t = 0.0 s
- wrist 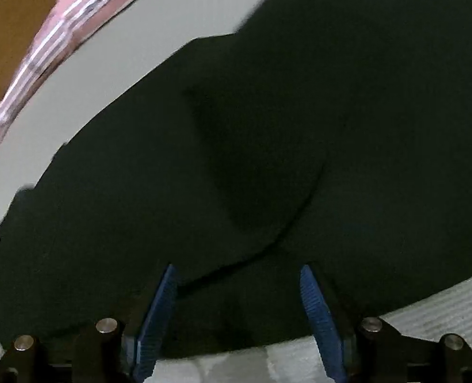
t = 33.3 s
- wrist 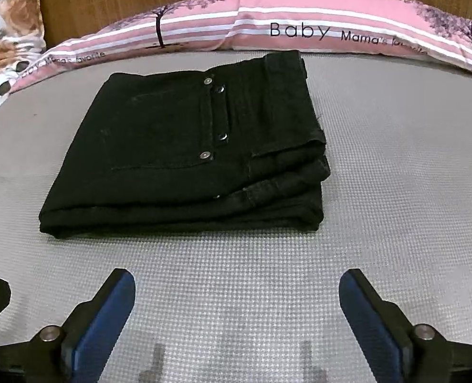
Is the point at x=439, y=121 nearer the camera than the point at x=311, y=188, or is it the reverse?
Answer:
the point at x=311, y=188
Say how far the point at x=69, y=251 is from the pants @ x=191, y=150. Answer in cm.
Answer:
Around 14.9 cm, point to point.
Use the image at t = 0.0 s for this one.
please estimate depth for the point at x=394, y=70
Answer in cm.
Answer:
Approximately 15.4 cm.
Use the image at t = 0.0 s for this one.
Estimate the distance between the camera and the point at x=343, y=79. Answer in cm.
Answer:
That's 16.7 cm.
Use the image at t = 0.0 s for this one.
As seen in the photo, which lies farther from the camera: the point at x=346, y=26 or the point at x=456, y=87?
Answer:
It's the point at x=346, y=26.
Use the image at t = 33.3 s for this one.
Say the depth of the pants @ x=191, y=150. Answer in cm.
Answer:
Looks like 26.2 cm.
